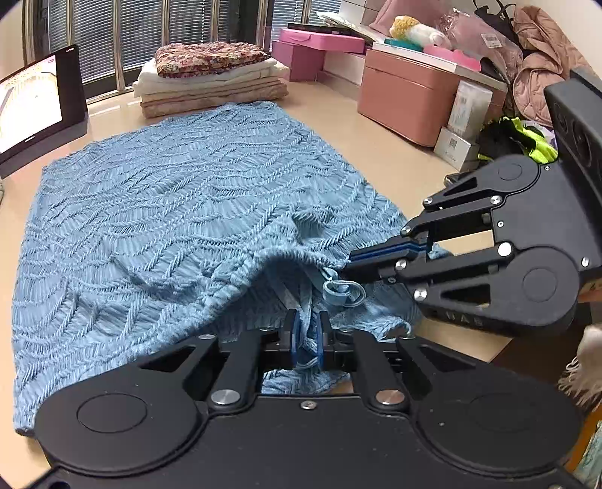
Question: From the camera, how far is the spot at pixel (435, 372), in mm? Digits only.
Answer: 66

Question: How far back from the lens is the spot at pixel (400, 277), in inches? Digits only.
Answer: 6.2

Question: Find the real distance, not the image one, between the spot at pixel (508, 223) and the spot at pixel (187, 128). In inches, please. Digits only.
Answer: 15.5

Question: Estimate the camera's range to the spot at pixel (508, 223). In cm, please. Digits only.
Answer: 12.4

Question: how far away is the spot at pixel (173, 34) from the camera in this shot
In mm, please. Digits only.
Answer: 513

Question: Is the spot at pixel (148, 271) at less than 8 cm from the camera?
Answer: No.

